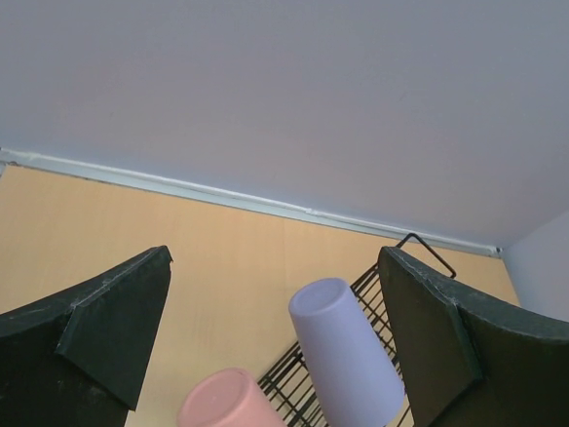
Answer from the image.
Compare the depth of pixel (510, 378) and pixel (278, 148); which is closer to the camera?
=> Pixel (510, 378).
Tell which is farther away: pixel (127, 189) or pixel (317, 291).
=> Pixel (127, 189).
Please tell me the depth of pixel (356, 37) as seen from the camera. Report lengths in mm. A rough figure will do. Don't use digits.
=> Five hundred twenty-two millimetres.
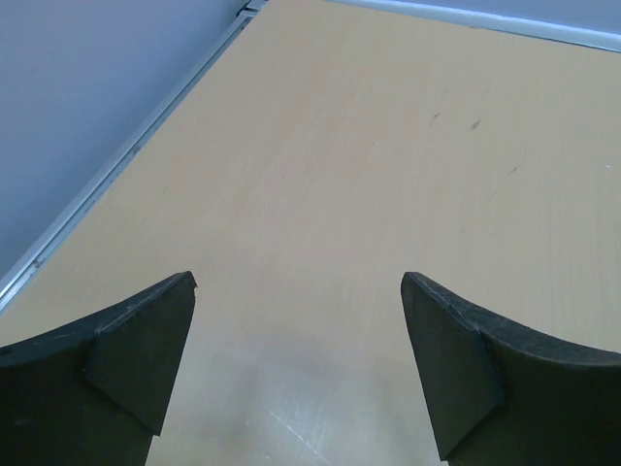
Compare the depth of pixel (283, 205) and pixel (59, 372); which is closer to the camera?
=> Pixel (59, 372).
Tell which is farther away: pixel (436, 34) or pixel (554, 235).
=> Pixel (436, 34).
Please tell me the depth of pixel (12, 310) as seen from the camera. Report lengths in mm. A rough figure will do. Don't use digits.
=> Two hundred thirty-eight millimetres.
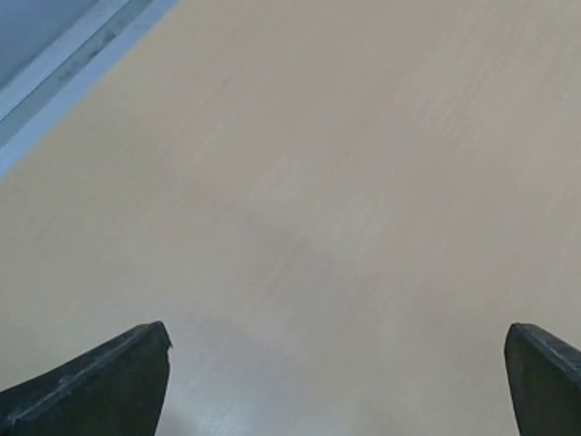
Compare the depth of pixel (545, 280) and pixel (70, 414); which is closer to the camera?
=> Pixel (70, 414).
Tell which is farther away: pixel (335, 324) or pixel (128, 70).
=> Pixel (128, 70).
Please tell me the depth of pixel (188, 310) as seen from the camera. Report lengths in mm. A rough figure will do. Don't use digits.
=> Two hundred forty-three millimetres.
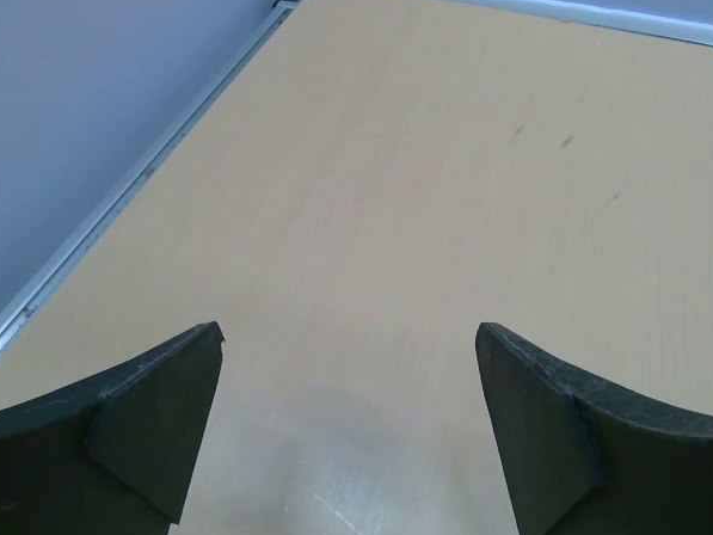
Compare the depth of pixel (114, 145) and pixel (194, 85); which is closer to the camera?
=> Pixel (114, 145).
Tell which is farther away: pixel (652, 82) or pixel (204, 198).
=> Pixel (652, 82).
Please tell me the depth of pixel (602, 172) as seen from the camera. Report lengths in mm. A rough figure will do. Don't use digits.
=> Three hundred three millimetres.
